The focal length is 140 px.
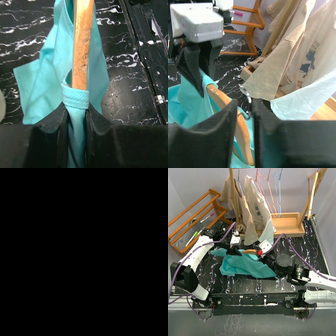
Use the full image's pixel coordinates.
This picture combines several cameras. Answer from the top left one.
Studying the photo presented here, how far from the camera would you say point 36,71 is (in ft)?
1.153

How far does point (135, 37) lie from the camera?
1.293ft

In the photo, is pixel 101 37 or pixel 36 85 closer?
pixel 36 85

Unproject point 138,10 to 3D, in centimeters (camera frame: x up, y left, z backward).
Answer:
(21.9, -16.2, -41.3)

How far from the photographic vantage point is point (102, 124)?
8.1 centimetres

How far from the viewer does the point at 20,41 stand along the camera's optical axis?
384 mm

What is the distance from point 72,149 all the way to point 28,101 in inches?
9.87

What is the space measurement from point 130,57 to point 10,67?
330 millimetres

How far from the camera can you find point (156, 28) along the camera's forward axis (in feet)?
1.307

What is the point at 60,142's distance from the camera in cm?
6.1

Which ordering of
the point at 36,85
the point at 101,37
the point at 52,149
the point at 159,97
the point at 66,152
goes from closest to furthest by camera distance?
the point at 52,149
the point at 66,152
the point at 36,85
the point at 159,97
the point at 101,37

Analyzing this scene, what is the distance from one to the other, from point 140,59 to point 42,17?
306 millimetres

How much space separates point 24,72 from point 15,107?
91 mm

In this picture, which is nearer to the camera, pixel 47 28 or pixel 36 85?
pixel 36 85

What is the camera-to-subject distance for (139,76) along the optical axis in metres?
0.366

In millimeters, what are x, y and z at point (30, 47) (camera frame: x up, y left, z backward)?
(102, 151, -380)

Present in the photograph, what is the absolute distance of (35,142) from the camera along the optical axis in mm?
37
